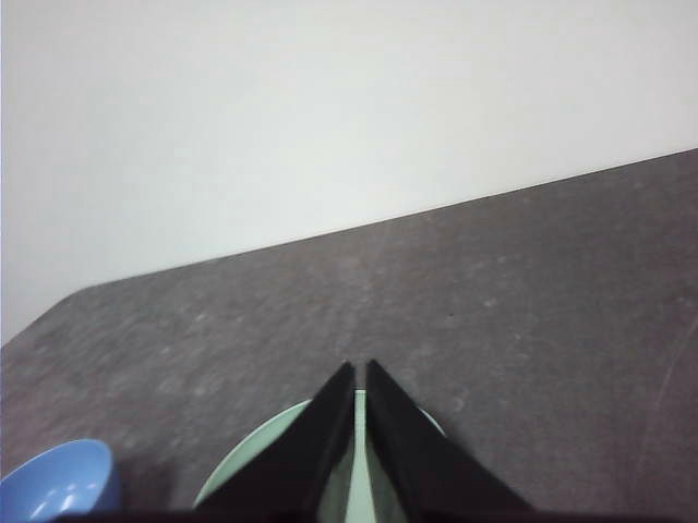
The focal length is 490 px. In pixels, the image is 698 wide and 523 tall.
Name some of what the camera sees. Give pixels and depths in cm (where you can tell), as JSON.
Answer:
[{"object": "blue bowl", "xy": [59, 485], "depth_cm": 43.7}, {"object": "green plate", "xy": [242, 458]}]

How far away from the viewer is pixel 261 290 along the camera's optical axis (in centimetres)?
71.5

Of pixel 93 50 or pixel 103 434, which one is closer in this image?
pixel 103 434

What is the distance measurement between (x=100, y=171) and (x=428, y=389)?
0.688 metres

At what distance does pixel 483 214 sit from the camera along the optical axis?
2.275 ft

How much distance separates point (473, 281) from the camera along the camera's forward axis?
550 millimetres

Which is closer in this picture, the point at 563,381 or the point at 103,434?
the point at 563,381

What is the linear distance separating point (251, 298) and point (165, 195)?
27.2 centimetres

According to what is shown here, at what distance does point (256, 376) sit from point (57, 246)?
2.057ft

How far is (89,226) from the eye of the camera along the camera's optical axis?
0.894 meters

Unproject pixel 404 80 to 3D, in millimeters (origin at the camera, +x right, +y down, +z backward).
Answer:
(63, -246, -671)

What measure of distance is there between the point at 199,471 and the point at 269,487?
41.4 cm

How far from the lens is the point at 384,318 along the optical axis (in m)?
0.545

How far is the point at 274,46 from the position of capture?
0.679m

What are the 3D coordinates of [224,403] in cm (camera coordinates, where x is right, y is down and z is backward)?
(-13.7, 14.8, -50.7)

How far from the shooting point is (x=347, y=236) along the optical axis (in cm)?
78.3

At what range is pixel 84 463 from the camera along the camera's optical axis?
0.433 m

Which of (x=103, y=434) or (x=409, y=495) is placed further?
(x=103, y=434)
